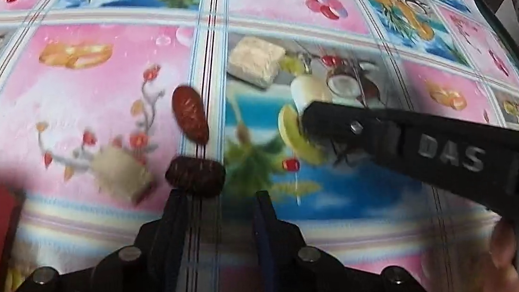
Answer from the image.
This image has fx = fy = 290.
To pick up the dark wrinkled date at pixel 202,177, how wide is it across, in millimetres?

16 millimetres.

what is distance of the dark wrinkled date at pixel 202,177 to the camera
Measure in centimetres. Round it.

12 centimetres.

